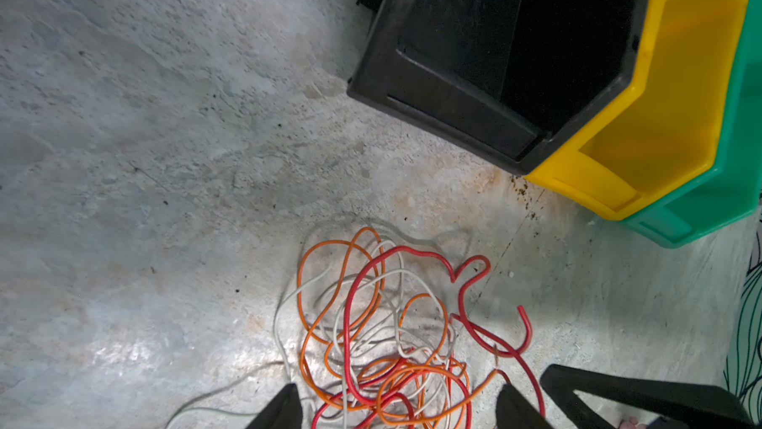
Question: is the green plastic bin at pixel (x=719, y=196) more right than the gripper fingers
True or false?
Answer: true

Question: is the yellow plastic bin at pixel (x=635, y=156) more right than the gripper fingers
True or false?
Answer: true

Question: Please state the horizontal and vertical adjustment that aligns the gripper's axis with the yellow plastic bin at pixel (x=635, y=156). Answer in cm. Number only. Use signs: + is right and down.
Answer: 19.2, -3.9

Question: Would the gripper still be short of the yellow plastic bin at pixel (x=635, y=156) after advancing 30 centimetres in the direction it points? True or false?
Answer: false

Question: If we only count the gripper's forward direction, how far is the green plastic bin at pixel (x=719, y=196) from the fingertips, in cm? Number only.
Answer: 18.8

